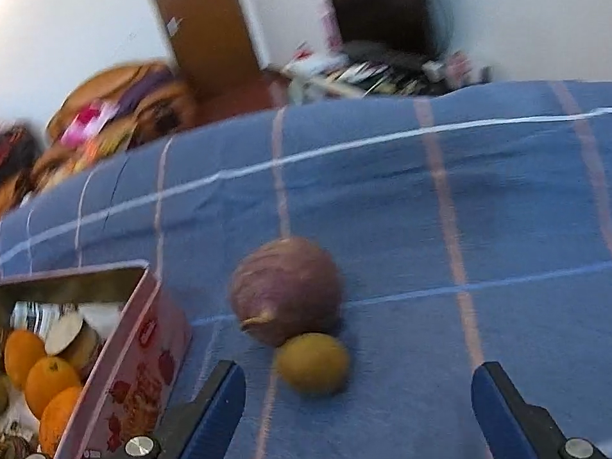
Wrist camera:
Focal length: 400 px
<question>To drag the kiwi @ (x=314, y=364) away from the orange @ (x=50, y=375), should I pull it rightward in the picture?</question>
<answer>Yes.</answer>
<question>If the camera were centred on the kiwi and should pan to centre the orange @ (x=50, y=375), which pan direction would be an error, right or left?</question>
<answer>Right.</answer>
